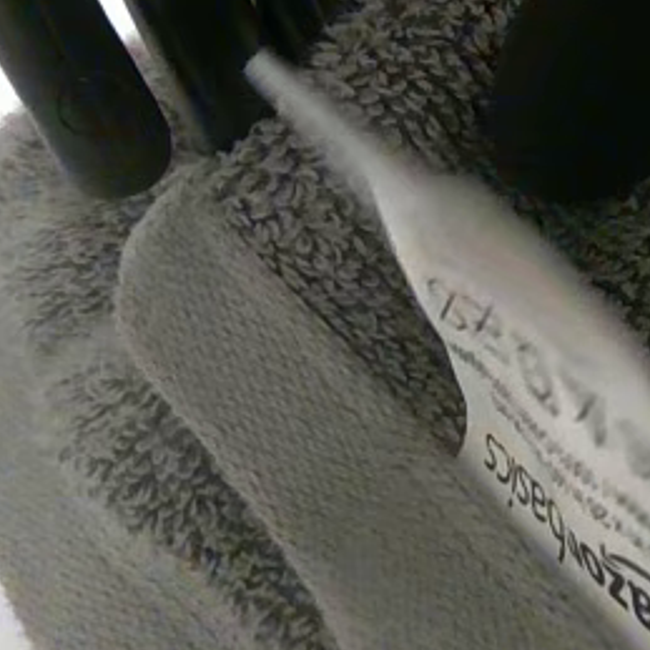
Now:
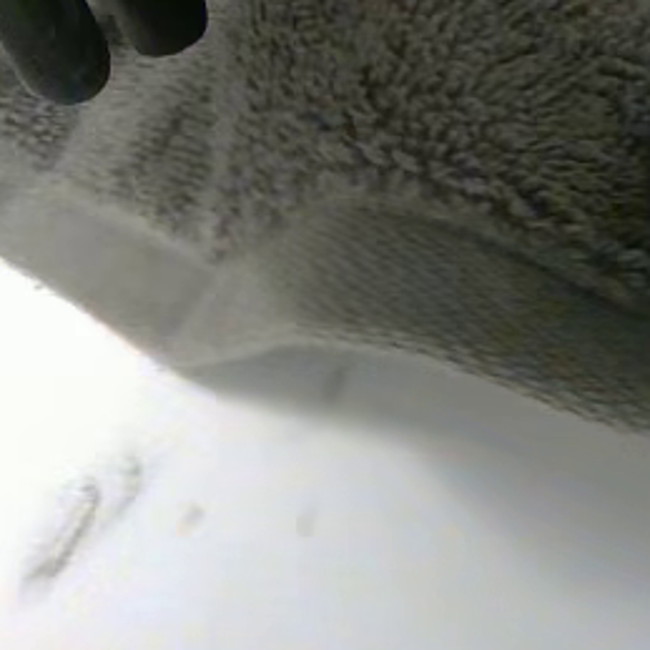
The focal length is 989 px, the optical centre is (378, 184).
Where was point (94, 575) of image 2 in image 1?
out of view
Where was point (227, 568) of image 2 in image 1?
out of view
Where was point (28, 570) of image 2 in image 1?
out of view
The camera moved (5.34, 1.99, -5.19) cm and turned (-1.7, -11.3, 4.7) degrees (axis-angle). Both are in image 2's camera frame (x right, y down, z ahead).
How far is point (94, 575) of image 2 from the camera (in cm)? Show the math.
Same point in image 1: out of view, so can't triangulate
Depth ≈ 14.5 cm
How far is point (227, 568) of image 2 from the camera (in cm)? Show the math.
Same point in image 1: out of view, so can't triangulate
Depth ≈ 13.0 cm
